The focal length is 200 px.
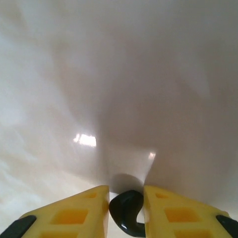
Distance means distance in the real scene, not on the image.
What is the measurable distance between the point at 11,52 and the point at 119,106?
1.86 inches

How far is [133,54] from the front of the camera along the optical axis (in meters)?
0.07

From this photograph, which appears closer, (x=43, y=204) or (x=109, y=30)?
(x=109, y=30)

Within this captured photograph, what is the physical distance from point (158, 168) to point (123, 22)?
59mm

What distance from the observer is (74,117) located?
0.272 feet

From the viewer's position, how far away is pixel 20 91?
84 mm

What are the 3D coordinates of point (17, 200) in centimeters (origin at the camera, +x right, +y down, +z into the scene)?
(-6.3, 5.1, 12.1)

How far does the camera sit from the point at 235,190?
7.9cm

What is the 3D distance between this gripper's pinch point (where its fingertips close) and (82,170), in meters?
0.02

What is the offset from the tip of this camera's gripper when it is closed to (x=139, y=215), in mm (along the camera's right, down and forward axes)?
(7, 14, 7)

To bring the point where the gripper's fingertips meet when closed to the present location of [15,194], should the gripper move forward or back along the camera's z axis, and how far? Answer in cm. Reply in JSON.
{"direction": "forward", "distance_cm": 2.5}

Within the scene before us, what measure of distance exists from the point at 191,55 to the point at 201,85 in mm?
11

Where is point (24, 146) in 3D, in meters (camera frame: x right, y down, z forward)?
(-0.047, 0.013, 0.098)

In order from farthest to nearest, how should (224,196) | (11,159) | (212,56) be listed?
(11,159) → (224,196) → (212,56)

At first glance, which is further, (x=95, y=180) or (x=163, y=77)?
(x=95, y=180)

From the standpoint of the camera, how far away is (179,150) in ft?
0.25

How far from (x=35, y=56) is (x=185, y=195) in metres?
0.09

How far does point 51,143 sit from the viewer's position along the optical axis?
0.304ft

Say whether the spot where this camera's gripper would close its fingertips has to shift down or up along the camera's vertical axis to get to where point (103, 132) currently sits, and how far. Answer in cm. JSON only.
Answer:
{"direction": "up", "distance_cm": 3.1}

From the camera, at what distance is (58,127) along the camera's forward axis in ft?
0.29

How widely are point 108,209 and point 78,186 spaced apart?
22 millimetres

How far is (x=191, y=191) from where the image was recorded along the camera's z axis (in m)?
0.09

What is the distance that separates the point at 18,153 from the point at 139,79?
7.4 centimetres

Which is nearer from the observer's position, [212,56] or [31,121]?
[212,56]

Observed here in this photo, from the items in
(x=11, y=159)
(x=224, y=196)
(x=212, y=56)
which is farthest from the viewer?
(x=11, y=159)

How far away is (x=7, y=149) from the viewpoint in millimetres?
102

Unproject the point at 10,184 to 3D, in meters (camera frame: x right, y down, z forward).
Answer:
(-0.064, 0.038, 0.115)
